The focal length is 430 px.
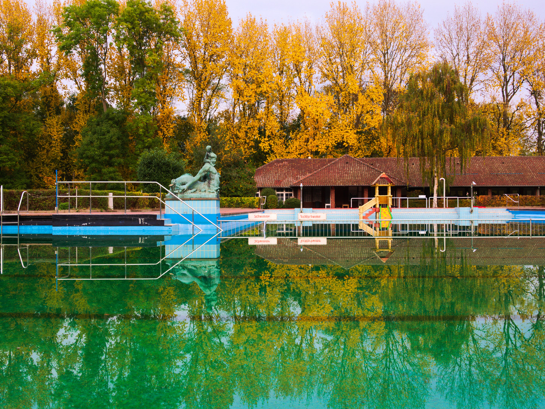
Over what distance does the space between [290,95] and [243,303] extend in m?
35.4

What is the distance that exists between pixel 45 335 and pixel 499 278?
692 cm

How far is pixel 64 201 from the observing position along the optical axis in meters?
21.2

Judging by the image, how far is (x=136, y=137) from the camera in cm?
3498

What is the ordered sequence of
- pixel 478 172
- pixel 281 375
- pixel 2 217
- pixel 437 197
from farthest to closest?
1. pixel 478 172
2. pixel 437 197
3. pixel 2 217
4. pixel 281 375

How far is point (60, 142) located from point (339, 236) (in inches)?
1169

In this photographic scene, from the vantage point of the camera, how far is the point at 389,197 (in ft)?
75.5

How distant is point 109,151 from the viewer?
1289 inches

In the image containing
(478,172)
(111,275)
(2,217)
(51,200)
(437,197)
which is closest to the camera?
(111,275)

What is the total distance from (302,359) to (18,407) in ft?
7.61

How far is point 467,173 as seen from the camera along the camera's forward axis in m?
34.7

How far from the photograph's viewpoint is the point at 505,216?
2595 cm

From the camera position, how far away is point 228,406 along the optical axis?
3.23 m

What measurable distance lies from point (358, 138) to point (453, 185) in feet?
32.5

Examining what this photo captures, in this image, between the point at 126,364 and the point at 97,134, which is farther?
the point at 97,134

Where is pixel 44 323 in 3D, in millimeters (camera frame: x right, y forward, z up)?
(-2707, 5115, -1409)

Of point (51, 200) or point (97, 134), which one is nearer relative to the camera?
point (51, 200)

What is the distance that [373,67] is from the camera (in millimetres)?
39553

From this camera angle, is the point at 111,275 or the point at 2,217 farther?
the point at 2,217

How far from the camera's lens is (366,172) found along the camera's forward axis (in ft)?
109

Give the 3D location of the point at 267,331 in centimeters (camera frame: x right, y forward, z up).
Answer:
(-5, 473, -141)

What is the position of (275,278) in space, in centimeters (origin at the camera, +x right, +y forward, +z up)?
(6, 763, -131)

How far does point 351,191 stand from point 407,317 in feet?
98.1
